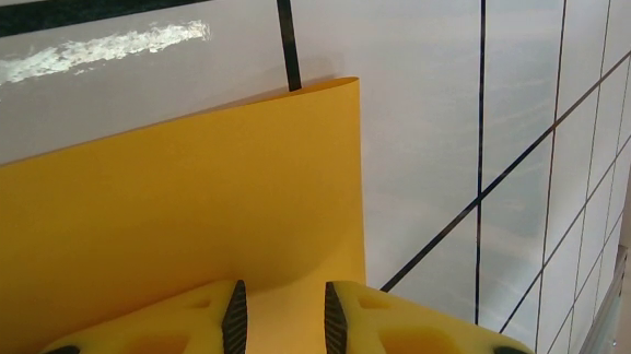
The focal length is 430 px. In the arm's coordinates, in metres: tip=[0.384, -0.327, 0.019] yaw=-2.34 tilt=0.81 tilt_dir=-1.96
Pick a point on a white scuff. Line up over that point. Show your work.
White scuff: at (60, 58)
Spot straight below the gripper: (260, 286)
Gap right in the picture ≈ -0.038 m
Gap up in the picture ≈ 0.052 m
Picture right, in the arm's axes = (cos(yaw), sin(yaw)) = (cos(-2.34), sin(-2.34)) = (-0.696, -0.718)
Picture up, in the arm's axes = (-sin(yaw), cos(yaw)) = (0.718, -0.696)
Move = gap right × picture right + gap up × picture up = -0.038 × (-0.696, -0.718) + 0.052 × (0.718, -0.696) = (0.064, -0.009) m
Target = tip + move = (0.384, -0.327) + (0.064, -0.009) = (0.448, -0.336) m
Length of the move = √(0.064² + (-0.009)²) = 0.065 m
Lined up before the move (within 0.02 m)? 0.065 ≥ 0.02, so no
